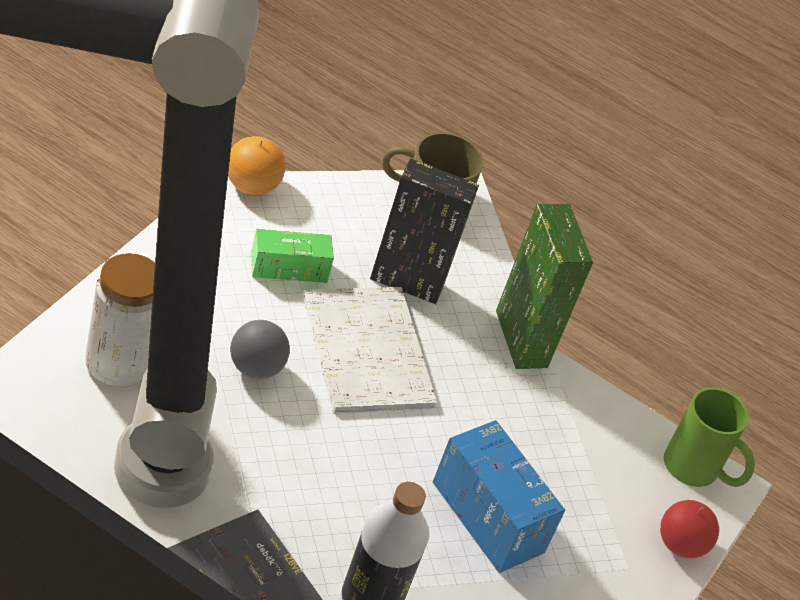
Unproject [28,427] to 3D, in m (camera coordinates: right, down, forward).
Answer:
(-0.394, 0.135, 1.985)

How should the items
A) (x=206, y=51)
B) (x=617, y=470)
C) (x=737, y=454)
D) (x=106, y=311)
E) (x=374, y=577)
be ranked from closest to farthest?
(x=206, y=51)
(x=374, y=577)
(x=106, y=311)
(x=617, y=470)
(x=737, y=454)

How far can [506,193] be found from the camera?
378.3cm

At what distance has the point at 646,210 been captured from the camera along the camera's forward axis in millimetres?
3843

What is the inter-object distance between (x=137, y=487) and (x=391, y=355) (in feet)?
1.200

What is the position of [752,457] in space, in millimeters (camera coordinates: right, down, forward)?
(391, 175, 2076)

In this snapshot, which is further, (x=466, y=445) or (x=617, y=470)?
(x=617, y=470)

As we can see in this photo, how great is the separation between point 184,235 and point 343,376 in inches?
18.52

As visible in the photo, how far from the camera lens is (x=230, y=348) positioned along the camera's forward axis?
2078mm

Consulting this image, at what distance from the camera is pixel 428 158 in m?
2.358

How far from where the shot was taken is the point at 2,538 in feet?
5.386

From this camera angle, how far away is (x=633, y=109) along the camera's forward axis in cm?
405.6

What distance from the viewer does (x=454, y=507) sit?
2.030 meters

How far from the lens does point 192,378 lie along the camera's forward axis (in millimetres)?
1837

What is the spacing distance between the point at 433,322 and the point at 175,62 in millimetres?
759

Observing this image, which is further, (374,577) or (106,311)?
(106,311)

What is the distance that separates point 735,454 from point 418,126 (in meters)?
0.962
